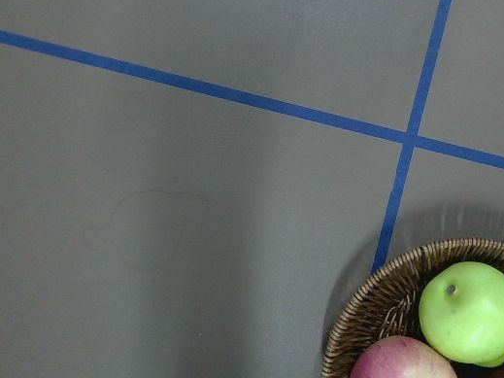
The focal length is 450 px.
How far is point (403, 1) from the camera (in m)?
0.385
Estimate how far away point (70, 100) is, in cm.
37.5
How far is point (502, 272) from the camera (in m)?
0.373
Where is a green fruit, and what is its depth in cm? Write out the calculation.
Location: (471, 309)
Edges: (445, 356), (498, 270)
Size in the image = √((498 - 445)² + (356 - 270)²) = 101 px
Real size ≈ 7.6 cm
Distance = focal length · real size / size in the image = 450 · 7.6 / 101 = 33.9 cm
